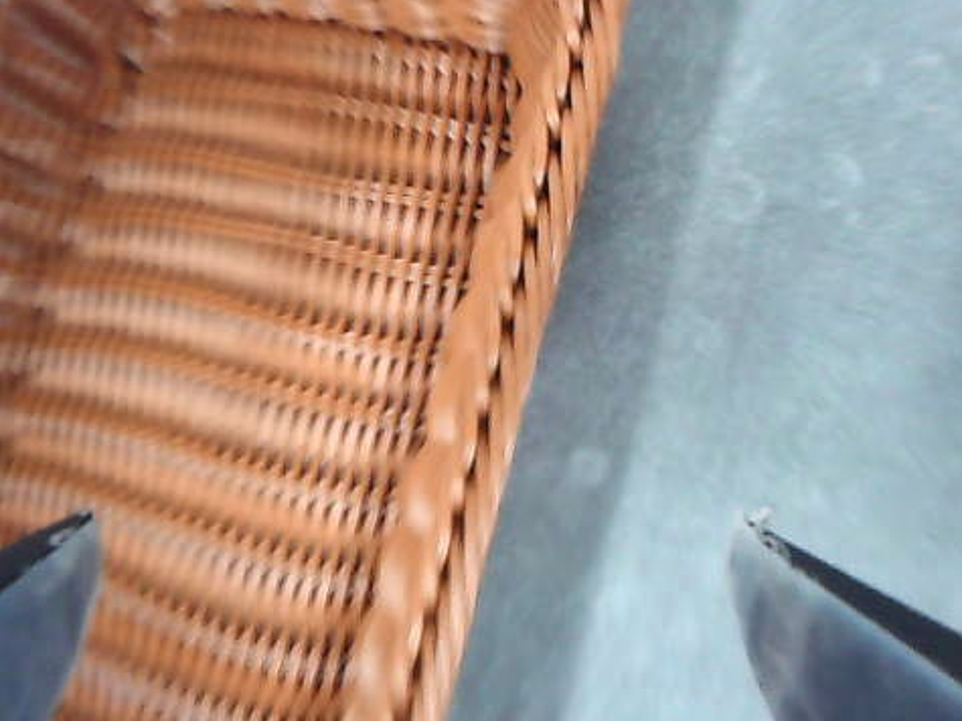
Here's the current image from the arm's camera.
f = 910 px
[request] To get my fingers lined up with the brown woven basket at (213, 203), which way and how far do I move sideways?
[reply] left 6.7 centimetres
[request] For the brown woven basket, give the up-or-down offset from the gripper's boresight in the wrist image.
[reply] up 1.6 centimetres
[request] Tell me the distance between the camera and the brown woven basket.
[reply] about 28.0 centimetres
